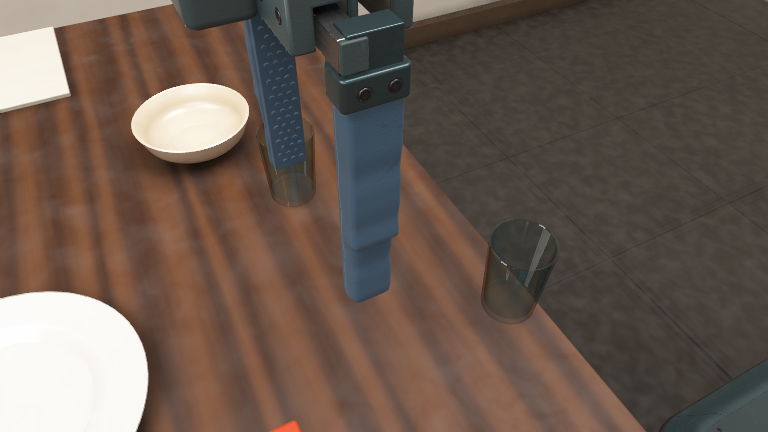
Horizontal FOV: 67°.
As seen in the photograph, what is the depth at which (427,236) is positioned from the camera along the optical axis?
26.56 inches

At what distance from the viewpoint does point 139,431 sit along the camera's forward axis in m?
0.51

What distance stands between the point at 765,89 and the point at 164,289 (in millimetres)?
2478

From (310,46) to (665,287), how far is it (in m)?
1.67

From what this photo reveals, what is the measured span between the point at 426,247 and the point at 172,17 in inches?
26.94

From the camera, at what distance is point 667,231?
68.68 inches

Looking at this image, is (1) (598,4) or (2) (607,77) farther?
(1) (598,4)

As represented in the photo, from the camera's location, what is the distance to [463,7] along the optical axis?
98.77 inches

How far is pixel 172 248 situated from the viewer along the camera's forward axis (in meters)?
0.66

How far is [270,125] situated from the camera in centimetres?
27.0

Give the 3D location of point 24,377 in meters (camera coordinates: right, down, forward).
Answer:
(-0.337, 0.151, 0.540)

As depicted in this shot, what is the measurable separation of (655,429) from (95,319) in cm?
123.9

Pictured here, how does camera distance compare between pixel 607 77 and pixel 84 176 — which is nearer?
pixel 84 176

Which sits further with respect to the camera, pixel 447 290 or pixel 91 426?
pixel 447 290

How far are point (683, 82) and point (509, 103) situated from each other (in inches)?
29.08

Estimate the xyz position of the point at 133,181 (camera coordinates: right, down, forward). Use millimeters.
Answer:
(-319, -44, 733)

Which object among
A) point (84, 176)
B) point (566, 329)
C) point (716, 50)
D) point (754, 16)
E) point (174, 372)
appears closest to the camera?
point (174, 372)

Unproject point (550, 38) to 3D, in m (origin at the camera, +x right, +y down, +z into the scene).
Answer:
(0.732, -0.781, 2.531)

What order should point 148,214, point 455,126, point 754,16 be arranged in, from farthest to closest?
1. point 754,16
2. point 455,126
3. point 148,214

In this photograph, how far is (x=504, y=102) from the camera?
2.19 meters

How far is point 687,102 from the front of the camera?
2210 millimetres

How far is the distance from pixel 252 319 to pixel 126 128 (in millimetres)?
387

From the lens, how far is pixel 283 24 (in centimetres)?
15.3
